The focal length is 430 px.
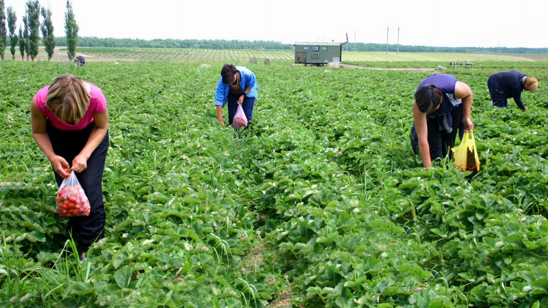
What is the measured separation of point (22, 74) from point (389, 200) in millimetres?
19571

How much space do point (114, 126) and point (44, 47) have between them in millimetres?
58447

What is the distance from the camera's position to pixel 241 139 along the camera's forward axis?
6879 millimetres

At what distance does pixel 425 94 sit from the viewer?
471cm

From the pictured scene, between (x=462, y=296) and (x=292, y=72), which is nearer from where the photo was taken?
(x=462, y=296)

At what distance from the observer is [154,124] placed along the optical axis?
755 cm

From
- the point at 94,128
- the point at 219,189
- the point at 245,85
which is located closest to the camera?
the point at 94,128

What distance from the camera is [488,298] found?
269 centimetres

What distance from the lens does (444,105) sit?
5.11m

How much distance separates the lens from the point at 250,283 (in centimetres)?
317

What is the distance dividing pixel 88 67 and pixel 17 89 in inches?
614

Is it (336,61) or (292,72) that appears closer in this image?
(292,72)

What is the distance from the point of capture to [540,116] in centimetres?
776

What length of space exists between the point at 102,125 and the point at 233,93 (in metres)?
4.08

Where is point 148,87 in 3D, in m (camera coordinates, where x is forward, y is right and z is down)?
(14.68, -4.27, -2.26)

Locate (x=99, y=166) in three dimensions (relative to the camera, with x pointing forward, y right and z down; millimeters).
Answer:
(3629, -1468, 108)

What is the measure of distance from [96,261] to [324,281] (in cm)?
157

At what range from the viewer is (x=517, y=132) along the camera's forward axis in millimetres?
6684

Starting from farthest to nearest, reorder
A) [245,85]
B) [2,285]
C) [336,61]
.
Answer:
[336,61], [245,85], [2,285]

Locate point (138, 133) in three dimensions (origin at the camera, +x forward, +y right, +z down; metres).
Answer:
(6.55, -2.06, -0.31)

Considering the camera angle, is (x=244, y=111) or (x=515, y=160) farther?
(x=244, y=111)

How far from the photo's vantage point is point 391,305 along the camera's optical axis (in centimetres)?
256

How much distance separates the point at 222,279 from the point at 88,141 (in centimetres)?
159
